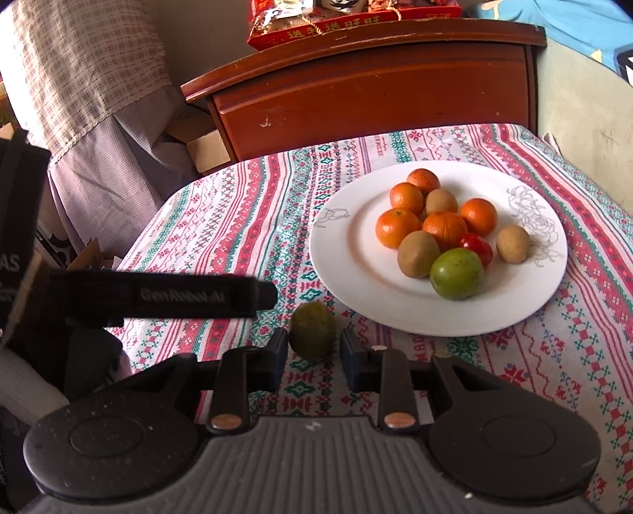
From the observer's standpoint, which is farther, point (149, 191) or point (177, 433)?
point (149, 191)

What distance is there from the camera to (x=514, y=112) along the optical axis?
29.0cm

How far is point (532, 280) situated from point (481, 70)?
289 mm

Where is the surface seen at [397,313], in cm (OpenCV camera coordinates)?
(4.9, 2.7, 16.2)

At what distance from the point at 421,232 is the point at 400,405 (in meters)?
0.137

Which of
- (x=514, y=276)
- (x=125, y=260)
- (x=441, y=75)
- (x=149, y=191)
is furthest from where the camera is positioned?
(x=149, y=191)

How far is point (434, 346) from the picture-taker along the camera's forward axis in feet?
0.490

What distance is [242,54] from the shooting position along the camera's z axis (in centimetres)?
61.8

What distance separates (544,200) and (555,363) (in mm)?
145

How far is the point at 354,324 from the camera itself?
0.581 ft

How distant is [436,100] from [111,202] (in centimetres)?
61.0

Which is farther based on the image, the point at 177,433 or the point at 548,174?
the point at 548,174

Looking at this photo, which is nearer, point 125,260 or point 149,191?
point 125,260

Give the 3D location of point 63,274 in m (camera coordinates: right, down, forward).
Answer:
(-0.096, 0.003, 0.083)

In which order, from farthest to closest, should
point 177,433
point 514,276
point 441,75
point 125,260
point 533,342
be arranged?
point 125,260 > point 441,75 > point 514,276 > point 533,342 > point 177,433

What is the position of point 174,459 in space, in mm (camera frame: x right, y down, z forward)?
(-26, 36, 42)

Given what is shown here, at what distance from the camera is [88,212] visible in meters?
0.491

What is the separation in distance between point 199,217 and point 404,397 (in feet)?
1.168

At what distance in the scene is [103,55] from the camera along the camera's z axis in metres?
0.341

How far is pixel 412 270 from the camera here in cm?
17.6

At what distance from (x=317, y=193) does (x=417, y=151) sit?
0.136 m

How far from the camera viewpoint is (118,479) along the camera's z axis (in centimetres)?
3.3

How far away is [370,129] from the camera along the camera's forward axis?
0.349 m
